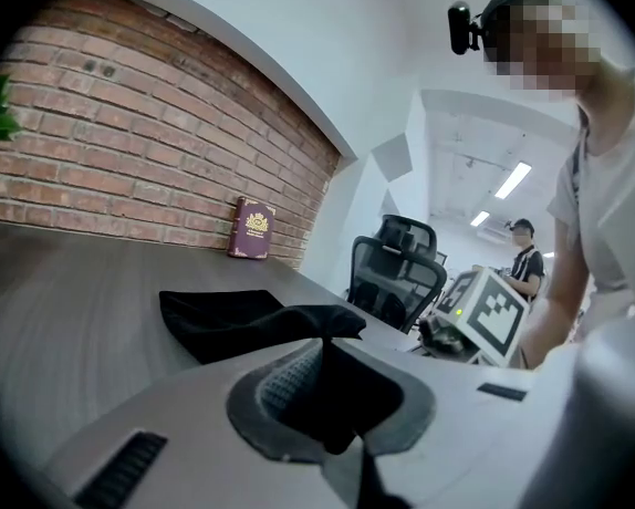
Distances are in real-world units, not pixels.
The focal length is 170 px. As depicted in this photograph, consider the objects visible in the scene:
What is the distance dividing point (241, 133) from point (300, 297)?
0.618 metres

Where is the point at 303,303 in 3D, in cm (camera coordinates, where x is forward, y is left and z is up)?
(45.3, 3.9, -13.7)

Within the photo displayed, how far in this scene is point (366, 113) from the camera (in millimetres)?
760

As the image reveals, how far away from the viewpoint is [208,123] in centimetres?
41.1

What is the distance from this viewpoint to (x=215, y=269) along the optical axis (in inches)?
17.49

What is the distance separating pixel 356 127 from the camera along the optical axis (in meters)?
0.752

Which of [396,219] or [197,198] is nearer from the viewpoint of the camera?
[197,198]

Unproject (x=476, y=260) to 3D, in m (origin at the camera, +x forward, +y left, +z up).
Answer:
(3.199, -3.954, -0.158)

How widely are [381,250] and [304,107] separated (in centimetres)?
75.0

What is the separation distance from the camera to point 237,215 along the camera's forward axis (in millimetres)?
582

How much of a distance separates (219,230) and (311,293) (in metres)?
0.422

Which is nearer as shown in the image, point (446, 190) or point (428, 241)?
point (428, 241)

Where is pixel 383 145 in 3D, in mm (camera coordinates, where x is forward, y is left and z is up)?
(812, -371, 623)

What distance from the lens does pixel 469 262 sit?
328.4 centimetres

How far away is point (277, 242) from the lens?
2.746ft

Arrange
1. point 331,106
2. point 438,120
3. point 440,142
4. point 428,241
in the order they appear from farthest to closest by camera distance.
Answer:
point 440,142 > point 438,120 > point 428,241 > point 331,106

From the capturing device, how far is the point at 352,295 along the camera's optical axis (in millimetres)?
1043

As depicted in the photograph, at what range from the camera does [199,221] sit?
1.708 ft

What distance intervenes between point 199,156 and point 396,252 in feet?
2.818

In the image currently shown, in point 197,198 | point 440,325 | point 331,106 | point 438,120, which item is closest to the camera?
point 440,325

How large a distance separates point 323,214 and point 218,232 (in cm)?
59.4

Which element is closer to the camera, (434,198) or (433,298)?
(433,298)

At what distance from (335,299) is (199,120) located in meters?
0.761
